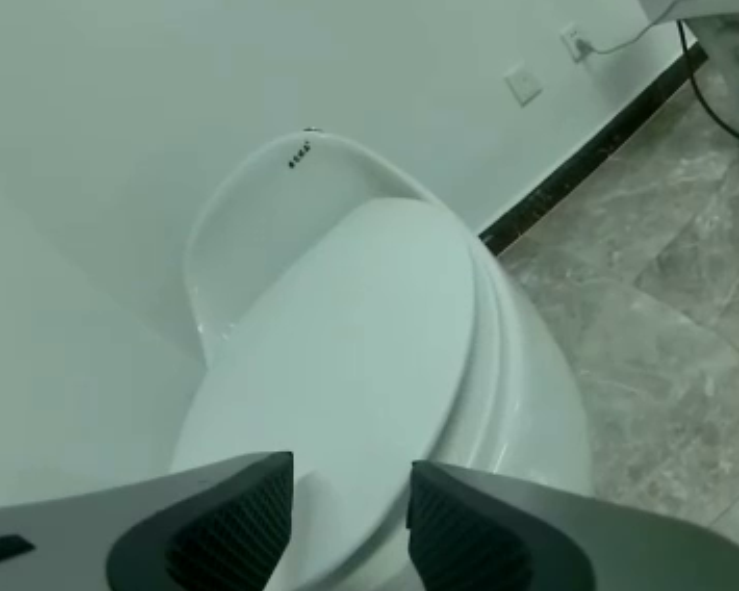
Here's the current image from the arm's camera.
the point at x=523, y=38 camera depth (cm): 63.1
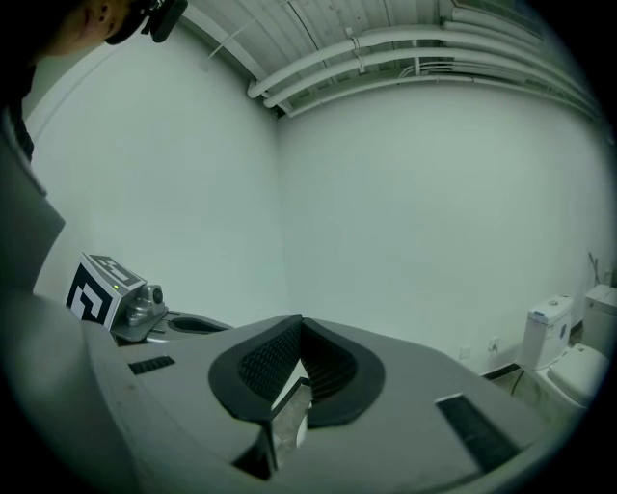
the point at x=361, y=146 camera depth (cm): 90.1
